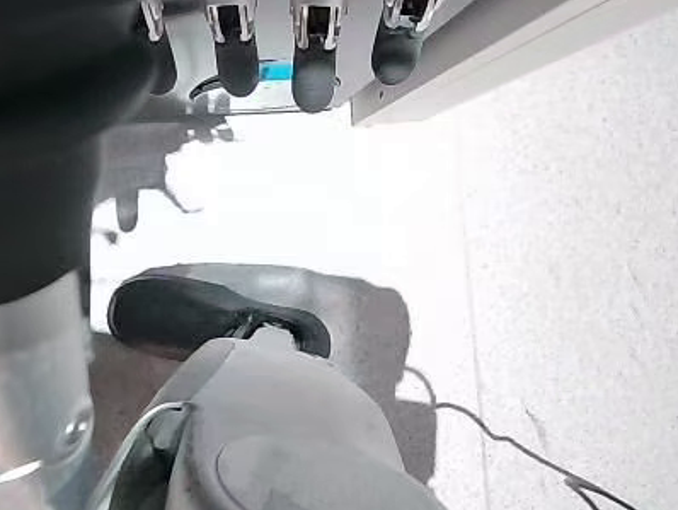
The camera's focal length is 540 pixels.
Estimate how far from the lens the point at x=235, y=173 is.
475 millimeters.
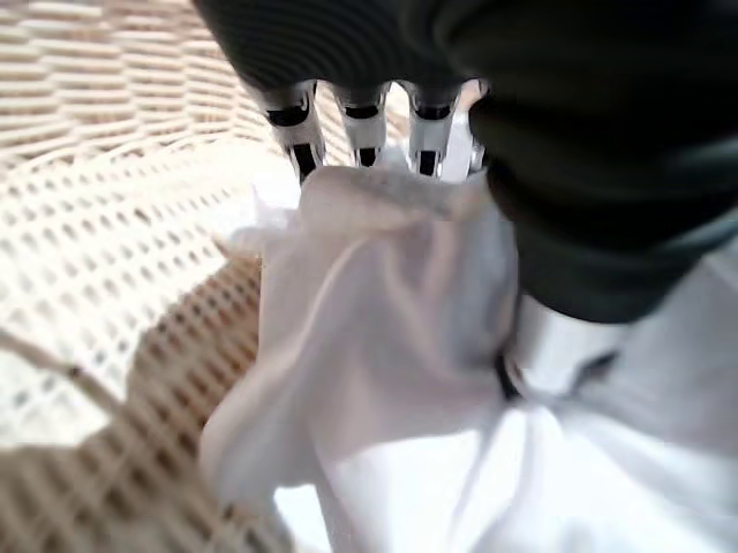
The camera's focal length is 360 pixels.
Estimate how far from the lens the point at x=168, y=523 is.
123 millimeters.
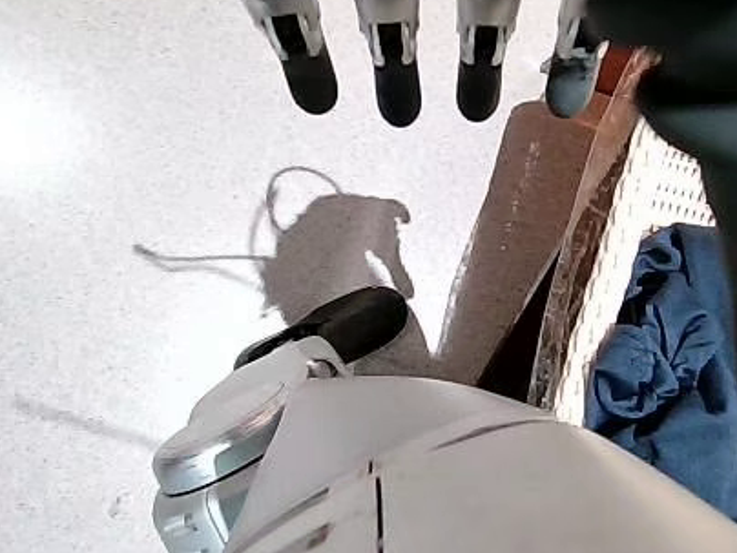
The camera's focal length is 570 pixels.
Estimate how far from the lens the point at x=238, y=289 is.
627 millimeters.
